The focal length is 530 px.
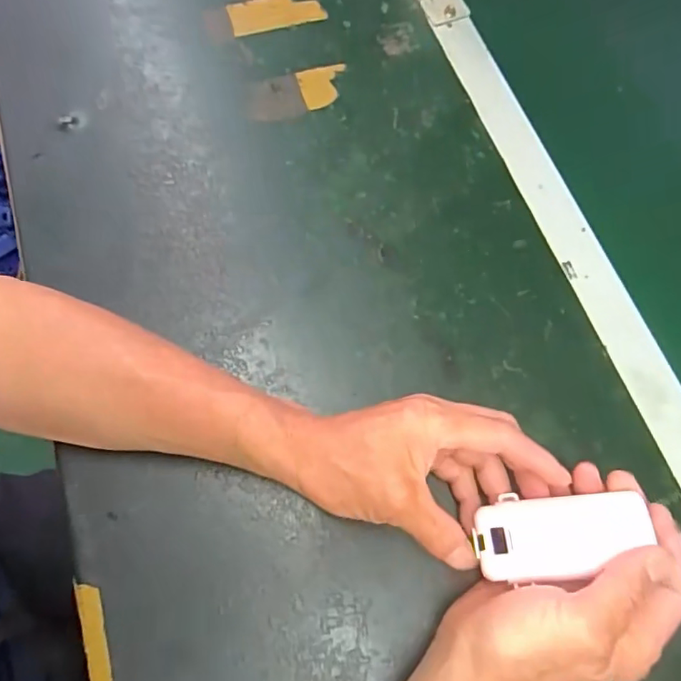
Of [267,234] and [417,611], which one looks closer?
[417,611]

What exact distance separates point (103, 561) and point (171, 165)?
0.304 meters

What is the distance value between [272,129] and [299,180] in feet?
0.188

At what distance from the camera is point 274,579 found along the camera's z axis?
13.30 inches

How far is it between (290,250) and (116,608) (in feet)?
0.898

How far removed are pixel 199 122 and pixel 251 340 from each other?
0.202 metres

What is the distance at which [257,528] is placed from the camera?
0.350 meters

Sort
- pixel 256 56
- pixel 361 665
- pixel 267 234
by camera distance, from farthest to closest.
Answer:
pixel 256 56
pixel 267 234
pixel 361 665

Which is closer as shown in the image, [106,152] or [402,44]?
[106,152]

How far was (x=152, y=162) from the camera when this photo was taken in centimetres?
44.2

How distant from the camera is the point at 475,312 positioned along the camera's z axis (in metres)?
0.407

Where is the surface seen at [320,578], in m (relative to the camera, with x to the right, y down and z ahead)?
(-0.013, 0.151, 0.338)

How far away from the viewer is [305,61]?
48.7cm

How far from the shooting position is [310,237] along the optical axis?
42.8cm

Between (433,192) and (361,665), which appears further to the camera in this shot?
(433,192)

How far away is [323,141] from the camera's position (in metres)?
0.454

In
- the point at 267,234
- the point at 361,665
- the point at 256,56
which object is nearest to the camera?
the point at 361,665

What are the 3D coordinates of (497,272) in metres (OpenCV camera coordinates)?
(0.123, -0.053, 0.419)

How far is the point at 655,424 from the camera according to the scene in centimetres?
37.8

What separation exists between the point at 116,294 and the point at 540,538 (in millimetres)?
328

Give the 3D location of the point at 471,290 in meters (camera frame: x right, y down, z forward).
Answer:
(0.101, -0.039, 0.413)

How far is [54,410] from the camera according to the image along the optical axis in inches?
12.56
